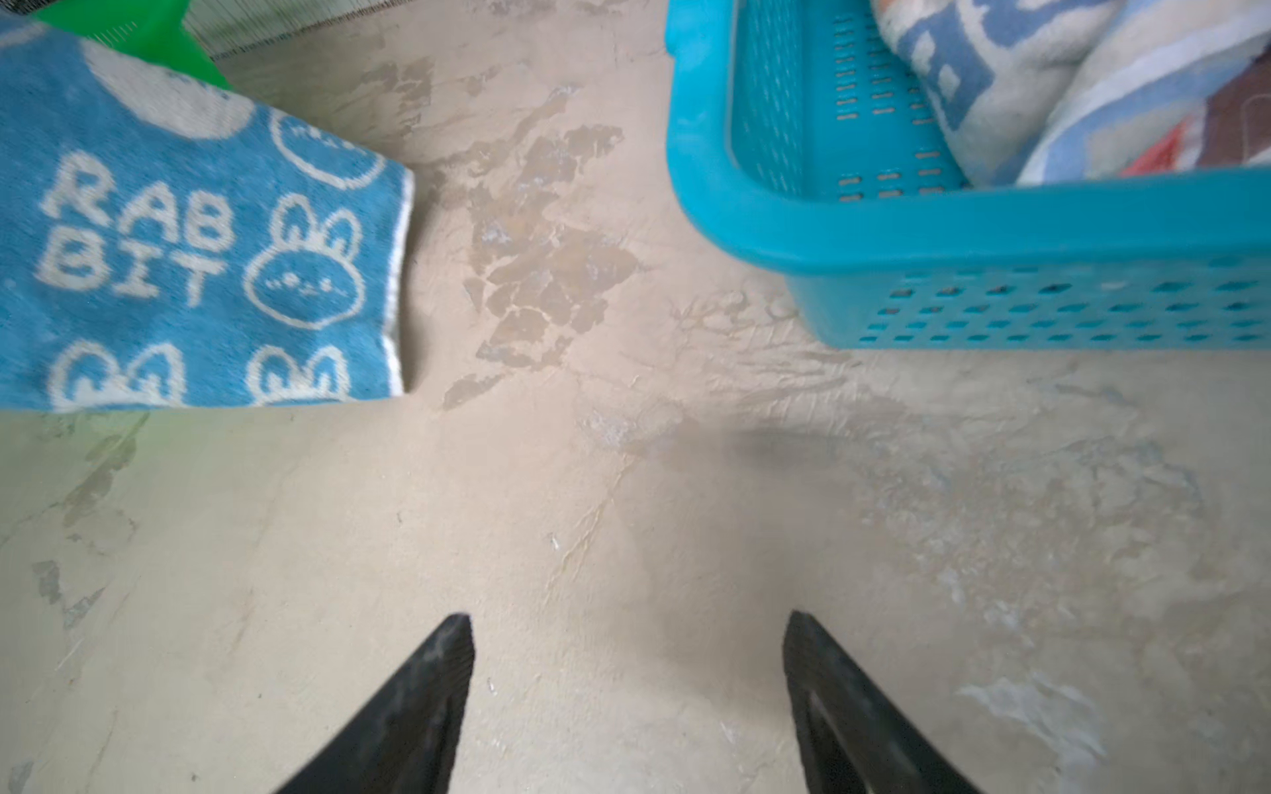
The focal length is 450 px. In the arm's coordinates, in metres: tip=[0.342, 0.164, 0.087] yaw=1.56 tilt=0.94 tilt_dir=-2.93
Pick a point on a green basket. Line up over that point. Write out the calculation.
Green basket: pixel (139, 28)
Spot straight below the gripper: (683, 632)
Gap right in the picture ≈ -0.258 m
Gap up in the picture ≈ 0.272 m
Picture right, in the arm's axes = (cos(yaw), sin(yaw)) = (cos(1.56), sin(1.56)) = (0.011, 1.000)
Picture up, in the arm's axes = (-sin(yaw), cos(yaw)) = (-1.000, 0.011)
Move = gap right × picture right + gap up × picture up = -0.258 × (0.011, 1.000) + 0.272 × (-1.000, 0.011) = (-0.275, -0.255) m
Goal = tip + move = (0.342, 0.164) + (-0.275, -0.255) = (0.067, -0.091) m
Distance to move = √((-0.275)² + (-0.255)²) = 0.375 m
Lined up before moving (within 0.02 m)? 0.375 ≥ 0.02, so no
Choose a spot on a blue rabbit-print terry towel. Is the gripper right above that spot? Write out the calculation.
Blue rabbit-print terry towel: pixel (205, 233)
Spot straight below the gripper: (683, 632)
Gap right in the picture ≈ -0.193 m
Gap up in the picture ≈ 0.151 m
Picture right, in the arm's axes = (cos(yaw), sin(yaw)) = (cos(1.56), sin(1.56)) = (0.011, 1.000)
Picture up, in the arm's axes = (-sin(yaw), cos(yaw)) = (-1.000, 0.011)
Move = gap right × picture right + gap up × picture up = -0.193 × (0.011, 1.000) + 0.151 × (-1.000, 0.011) = (-0.153, -0.191) m
Goal = tip + move = (0.342, 0.164) + (-0.153, -0.191) = (0.189, -0.027) m
Distance to move = √((-0.153)² + (-0.191)²) = 0.245 m
Lined up (within 0.02 m)? 0.245 ≥ 0.02, so no
